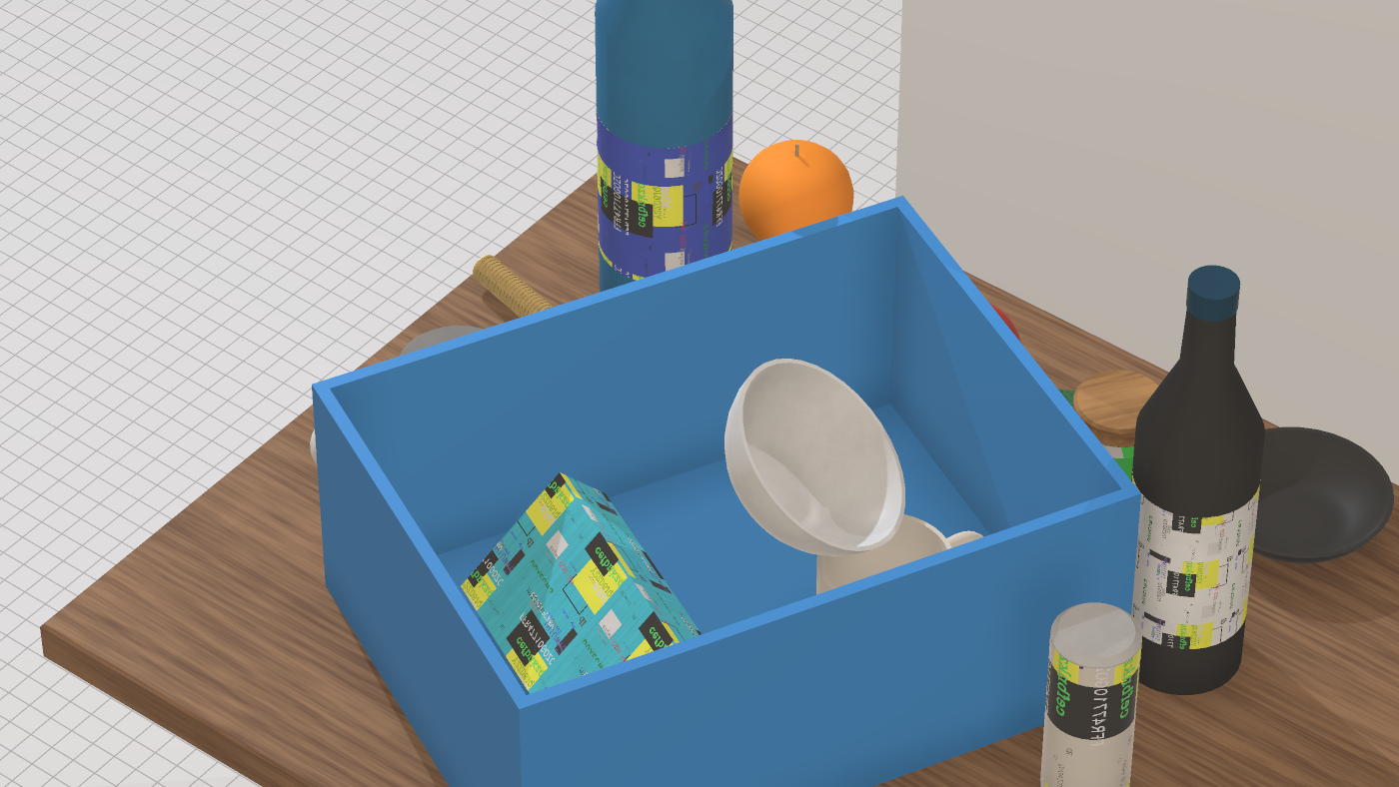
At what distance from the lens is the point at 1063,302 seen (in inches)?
149.23

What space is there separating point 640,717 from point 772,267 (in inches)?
14.67

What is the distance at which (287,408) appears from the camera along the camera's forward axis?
4.560 meters

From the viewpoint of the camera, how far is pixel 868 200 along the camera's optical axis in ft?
15.668

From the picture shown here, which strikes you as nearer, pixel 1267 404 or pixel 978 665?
pixel 978 665

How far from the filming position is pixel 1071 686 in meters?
2.924

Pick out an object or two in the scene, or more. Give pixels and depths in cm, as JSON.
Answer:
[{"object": "bottle", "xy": [1197, 500], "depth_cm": 296.1}, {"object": "bowl", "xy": [1318, 496], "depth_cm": 319.4}]

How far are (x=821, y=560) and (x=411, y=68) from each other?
196.2cm

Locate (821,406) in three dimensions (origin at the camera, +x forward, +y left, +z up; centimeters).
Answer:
(307.5, -7.5, -0.8)

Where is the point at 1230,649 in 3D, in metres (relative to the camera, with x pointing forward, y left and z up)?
(3.061, -0.322, -0.155)

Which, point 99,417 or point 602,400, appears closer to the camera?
point 602,400

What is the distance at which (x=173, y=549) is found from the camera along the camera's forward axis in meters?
3.164

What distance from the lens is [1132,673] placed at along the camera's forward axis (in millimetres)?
2925

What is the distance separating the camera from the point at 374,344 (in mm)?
4625

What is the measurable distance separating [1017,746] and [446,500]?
388 millimetres

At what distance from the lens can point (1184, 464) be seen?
2946 millimetres

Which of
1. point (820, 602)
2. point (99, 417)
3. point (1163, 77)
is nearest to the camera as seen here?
point (820, 602)

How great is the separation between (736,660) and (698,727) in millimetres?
50
